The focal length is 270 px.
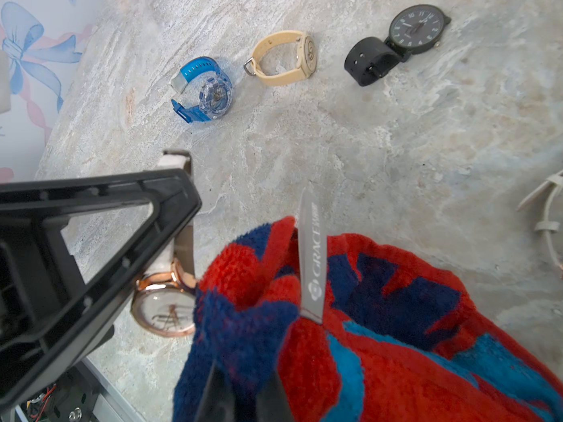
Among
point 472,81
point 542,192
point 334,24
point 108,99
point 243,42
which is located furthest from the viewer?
point 108,99

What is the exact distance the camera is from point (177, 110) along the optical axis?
0.992 feet

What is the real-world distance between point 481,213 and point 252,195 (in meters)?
0.180

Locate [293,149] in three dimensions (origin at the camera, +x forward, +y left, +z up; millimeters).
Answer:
(262, -10, 55)

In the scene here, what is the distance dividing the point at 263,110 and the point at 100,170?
0.268 m

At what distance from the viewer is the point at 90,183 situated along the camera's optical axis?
0.282 feet

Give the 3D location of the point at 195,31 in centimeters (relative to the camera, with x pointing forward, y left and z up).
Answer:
(35.3, 11.9, 23.0)

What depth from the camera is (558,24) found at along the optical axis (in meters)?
0.205

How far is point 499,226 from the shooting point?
7.71 inches

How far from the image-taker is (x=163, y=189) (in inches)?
3.69

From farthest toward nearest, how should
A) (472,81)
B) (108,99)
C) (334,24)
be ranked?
(108,99) > (334,24) > (472,81)

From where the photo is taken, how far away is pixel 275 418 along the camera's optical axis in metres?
0.062

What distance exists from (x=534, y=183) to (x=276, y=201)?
181 millimetres

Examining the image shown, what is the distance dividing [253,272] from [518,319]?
0.186 meters

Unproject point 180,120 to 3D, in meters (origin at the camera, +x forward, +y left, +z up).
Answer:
(0.330, 0.130, 0.108)

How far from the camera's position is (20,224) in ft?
0.284

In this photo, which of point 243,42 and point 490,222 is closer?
point 490,222

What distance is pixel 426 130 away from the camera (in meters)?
0.223

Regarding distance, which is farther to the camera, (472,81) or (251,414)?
(472,81)

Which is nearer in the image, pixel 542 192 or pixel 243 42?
pixel 542 192

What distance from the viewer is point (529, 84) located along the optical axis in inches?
8.06

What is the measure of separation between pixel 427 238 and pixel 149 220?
0.192m
